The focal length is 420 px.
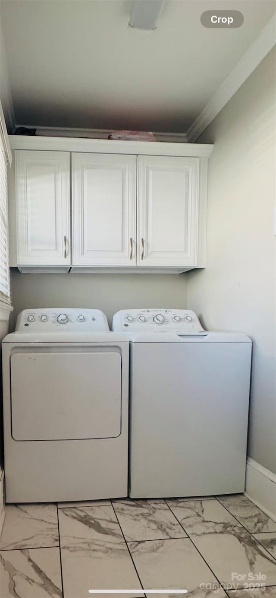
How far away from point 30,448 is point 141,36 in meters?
1.98

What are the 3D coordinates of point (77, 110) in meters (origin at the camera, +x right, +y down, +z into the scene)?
(-0.38, -1.19, 2.62)

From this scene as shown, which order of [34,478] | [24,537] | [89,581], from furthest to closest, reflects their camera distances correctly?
[34,478]
[24,537]
[89,581]

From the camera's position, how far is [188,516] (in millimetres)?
1869

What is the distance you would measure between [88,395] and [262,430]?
853mm

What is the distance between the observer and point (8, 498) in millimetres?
1951

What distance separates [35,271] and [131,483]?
57.8 inches

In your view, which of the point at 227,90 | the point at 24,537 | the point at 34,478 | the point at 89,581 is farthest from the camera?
the point at 227,90

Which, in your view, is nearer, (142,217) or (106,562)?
(106,562)

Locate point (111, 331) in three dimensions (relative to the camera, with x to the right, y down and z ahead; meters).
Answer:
(-0.18, 0.22, 2.85)

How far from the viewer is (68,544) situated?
1614 mm

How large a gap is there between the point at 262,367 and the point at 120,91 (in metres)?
1.72

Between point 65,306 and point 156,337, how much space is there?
108 cm

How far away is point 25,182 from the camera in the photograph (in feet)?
8.29

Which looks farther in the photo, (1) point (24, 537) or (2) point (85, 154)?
(2) point (85, 154)

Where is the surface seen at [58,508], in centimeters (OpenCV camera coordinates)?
(-37, 98, 194)

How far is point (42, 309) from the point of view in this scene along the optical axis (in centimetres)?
259

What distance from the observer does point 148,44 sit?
196 centimetres

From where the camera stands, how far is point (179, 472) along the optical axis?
6.72 feet

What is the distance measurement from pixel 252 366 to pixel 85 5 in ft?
5.86

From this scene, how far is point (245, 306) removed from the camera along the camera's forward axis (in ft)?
7.06

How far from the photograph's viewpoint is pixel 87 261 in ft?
8.55
